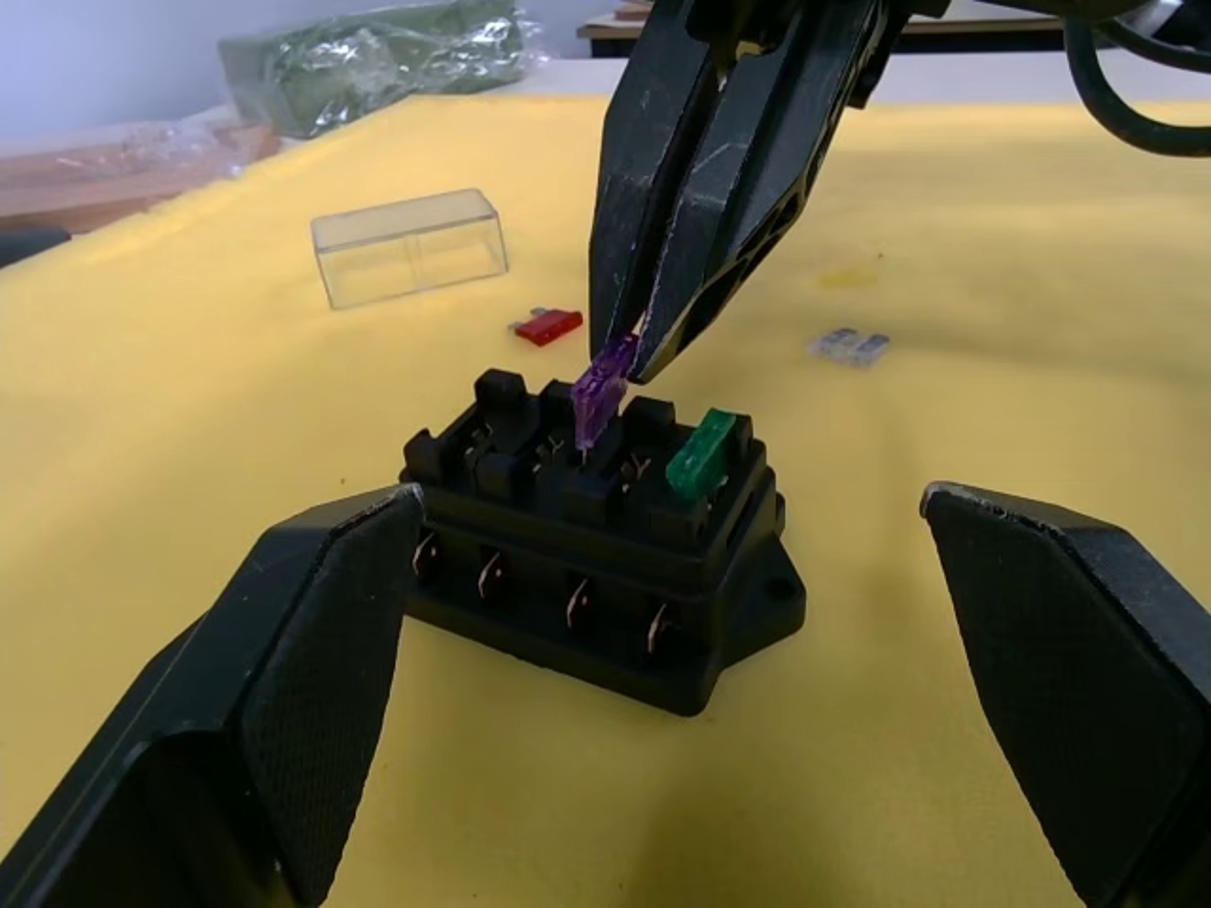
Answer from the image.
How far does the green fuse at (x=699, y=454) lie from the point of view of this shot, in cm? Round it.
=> approximately 12 centimeters
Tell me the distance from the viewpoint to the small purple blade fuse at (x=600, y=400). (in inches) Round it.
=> approximately 5 inches
